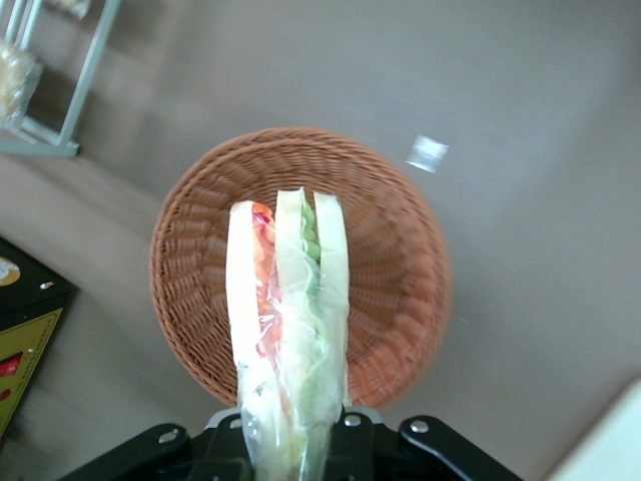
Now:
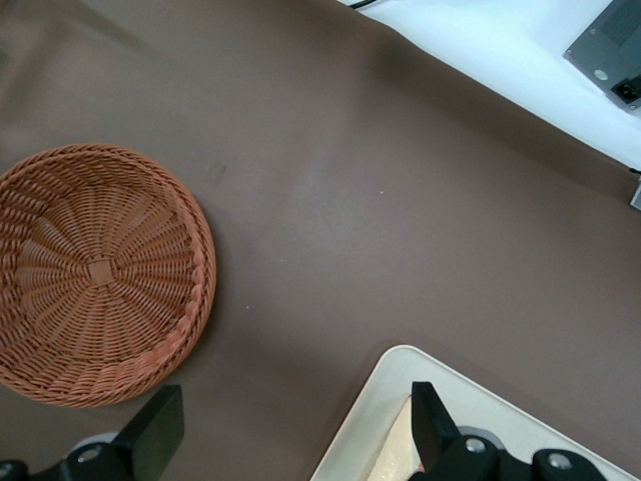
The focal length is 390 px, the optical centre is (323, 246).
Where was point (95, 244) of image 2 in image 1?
hidden
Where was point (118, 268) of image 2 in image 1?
hidden
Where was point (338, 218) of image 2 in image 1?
[591, 216]
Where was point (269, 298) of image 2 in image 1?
[491, 311]
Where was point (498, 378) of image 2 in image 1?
out of view
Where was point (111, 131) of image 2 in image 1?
[295, 99]
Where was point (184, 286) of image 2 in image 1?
[392, 296]
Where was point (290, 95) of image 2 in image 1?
[541, 39]
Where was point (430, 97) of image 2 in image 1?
out of view
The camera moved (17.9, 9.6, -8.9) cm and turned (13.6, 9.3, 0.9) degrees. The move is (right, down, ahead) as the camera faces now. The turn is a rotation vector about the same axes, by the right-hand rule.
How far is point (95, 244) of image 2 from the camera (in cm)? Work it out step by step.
Same point in image 1: hidden, so can't triangulate
Depth by eye ≈ 48.0 cm
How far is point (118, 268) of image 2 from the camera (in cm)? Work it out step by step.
Same point in image 1: hidden, so can't triangulate
Depth by eye ≈ 47.6 cm
